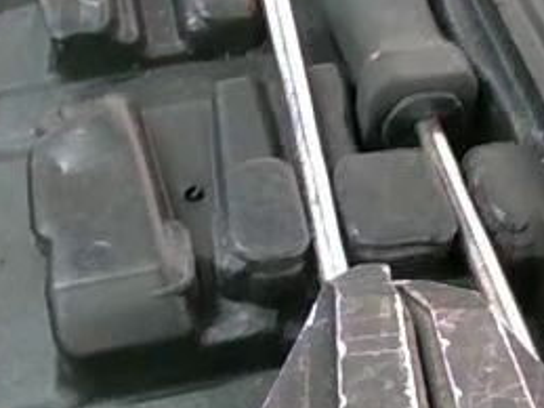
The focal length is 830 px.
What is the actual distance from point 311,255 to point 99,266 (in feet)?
0.108

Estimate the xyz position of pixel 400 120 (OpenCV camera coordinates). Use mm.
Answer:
(23, -15, 146)

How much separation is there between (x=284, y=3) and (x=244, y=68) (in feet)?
0.071

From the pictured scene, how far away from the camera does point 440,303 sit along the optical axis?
0.282 ft

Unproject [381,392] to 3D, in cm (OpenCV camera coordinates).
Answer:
(0.9, 1.6, 6.9)

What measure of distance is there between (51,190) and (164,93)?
4.6cm

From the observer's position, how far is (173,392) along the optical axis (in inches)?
5.29

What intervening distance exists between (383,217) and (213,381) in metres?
0.038

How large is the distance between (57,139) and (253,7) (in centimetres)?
5.6

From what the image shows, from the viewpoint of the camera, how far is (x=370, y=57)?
0.151 meters

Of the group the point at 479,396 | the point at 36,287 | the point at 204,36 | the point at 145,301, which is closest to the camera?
the point at 479,396

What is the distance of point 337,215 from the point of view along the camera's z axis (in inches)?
5.29

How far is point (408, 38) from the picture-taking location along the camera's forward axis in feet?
0.498

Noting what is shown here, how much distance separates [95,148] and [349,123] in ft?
0.146

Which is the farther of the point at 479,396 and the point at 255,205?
the point at 255,205

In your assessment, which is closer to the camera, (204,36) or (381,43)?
(381,43)

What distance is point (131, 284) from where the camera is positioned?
5.08 inches

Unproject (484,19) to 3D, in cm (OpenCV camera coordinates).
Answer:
(4.0, -3.5, 15.8)

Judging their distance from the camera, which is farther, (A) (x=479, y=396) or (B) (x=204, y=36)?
(B) (x=204, y=36)

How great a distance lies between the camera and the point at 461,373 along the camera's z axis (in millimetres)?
71

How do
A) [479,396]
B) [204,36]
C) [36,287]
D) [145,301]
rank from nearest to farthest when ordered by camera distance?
[479,396]
[145,301]
[36,287]
[204,36]

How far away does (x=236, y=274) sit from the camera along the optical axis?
5.09 inches

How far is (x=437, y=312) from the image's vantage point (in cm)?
8.2
